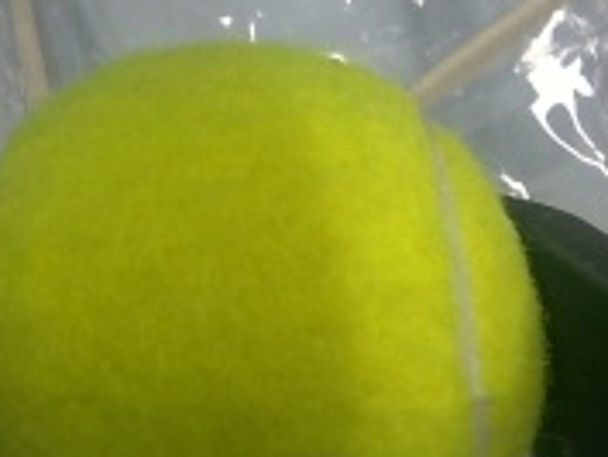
Looking through the camera, the spot at <70, 115> is about eight centimetres away.
The spot at <496, 297> lies at a distance from the spot at <324, 369> of about two centimetres.
The camera is separated from the spot at <317, 324> by seven centimetres.
Straight-line distance, the spot at <214, 80> to the spot at <365, 173>: two centimetres.
The spot at <444, 163> sits eight centimetres from the camera.
The vector from the spot at <317, 324> to the spot at <70, 115> has a length of four centimetres.
The camera is separated from the spot at <496, 297> by eight centimetres.
The image puts the spot at <324, 369> at a depth of seven centimetres.
